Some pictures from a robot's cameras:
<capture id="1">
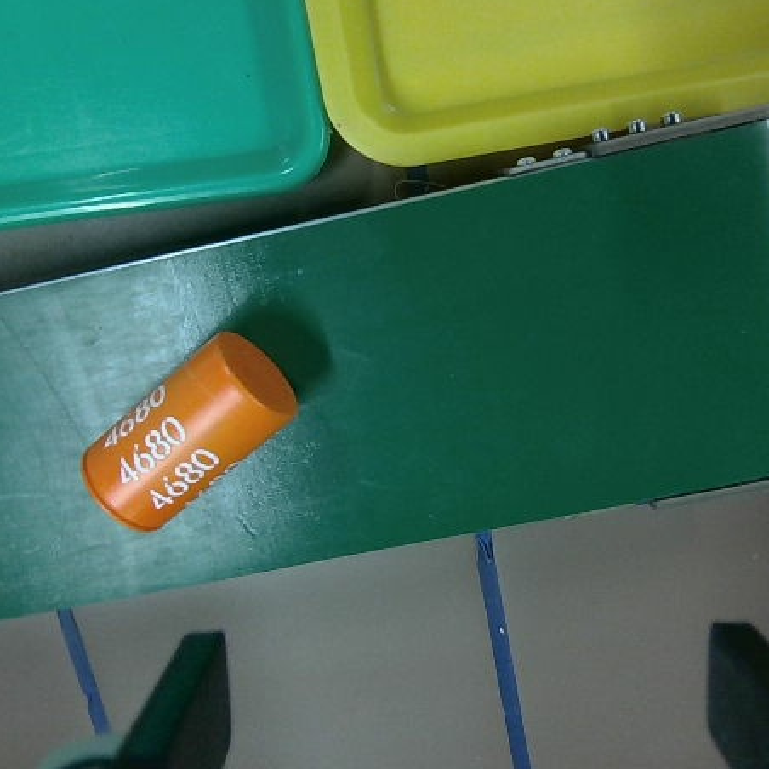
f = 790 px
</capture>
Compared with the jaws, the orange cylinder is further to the left in the image.
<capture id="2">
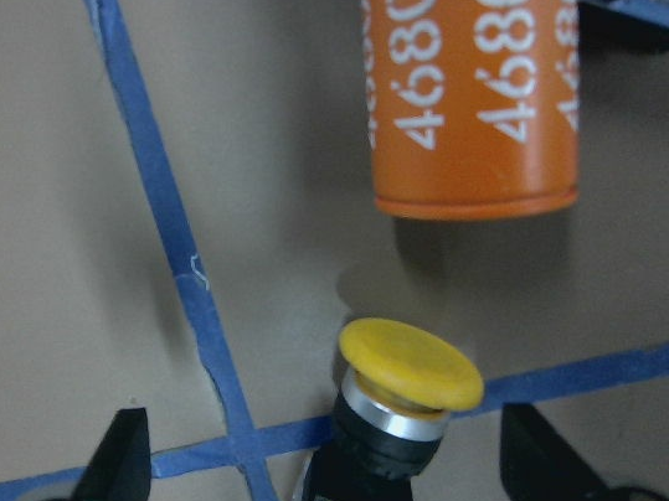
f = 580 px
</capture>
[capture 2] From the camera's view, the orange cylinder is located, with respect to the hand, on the right.
